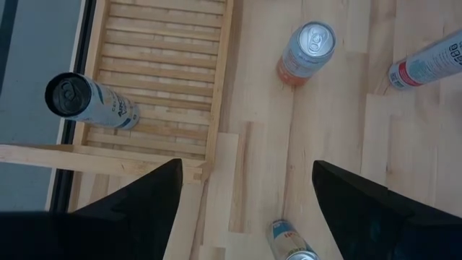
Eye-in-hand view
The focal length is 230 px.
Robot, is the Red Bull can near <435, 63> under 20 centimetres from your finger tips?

no

